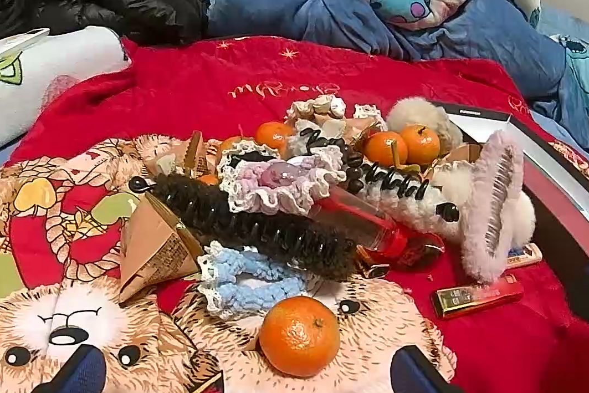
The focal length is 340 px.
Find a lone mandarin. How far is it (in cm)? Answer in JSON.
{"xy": [300, 336], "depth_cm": 14.2}
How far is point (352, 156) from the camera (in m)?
0.191
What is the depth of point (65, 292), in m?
0.168
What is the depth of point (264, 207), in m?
0.164
